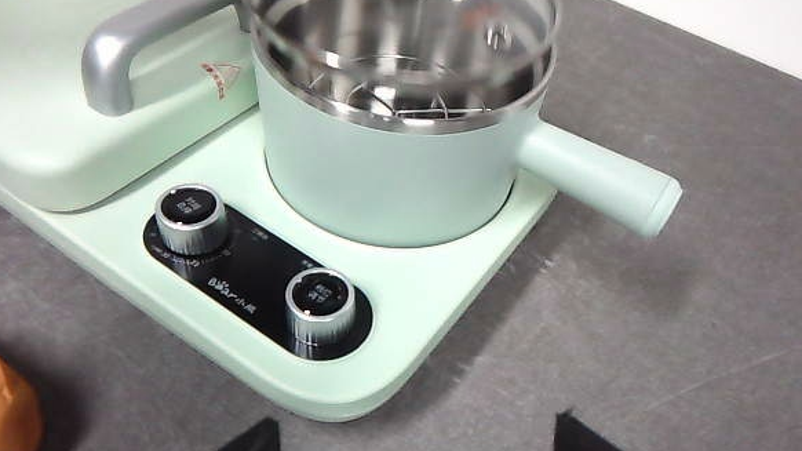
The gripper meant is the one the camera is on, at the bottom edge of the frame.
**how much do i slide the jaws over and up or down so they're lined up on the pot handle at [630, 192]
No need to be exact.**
10 cm to the right and 1 cm up, then it's aligned.

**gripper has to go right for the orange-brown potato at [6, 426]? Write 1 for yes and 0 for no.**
0

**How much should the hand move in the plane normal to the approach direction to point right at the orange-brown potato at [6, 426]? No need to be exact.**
In the tool frame, pointing the fingers straight at the orange-brown potato at [6, 426] calls for a shift of 18 cm to the left and 9 cm down.

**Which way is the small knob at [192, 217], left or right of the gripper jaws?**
Left.

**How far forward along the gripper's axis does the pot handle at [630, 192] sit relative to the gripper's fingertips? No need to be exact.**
Approximately 19 cm.

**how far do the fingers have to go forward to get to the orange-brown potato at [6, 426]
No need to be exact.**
The orange-brown potato at [6, 426] is 13 cm ahead.

